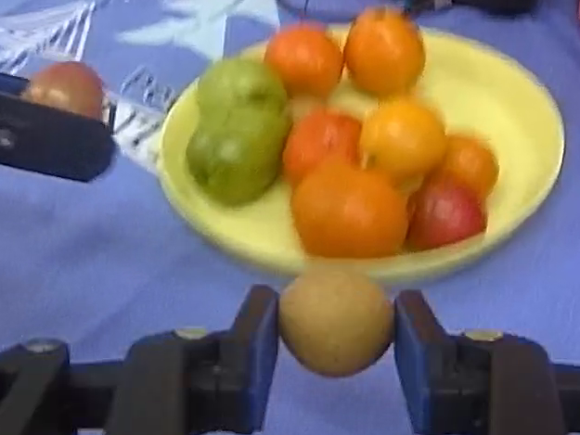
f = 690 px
Would it be wrong to say the red apple is in the left half of the picture?
yes
If the only one of the small tan fruit near (335, 319) and the red apple left unmoved is the one nearest the lens, is the red apple left unmoved?
no
If this photo were printed on thin paper and viewed from the printed side, on which side would the plate near (502, 99) be: left or right?
right
Looking from the camera, should the label 'the small tan fruit near (335, 319) is on the left of the red apple' be rejected?
no
Starting at the middle of the photo, does the path to the plate near (502, 99) head towards or away from the left border?
away from
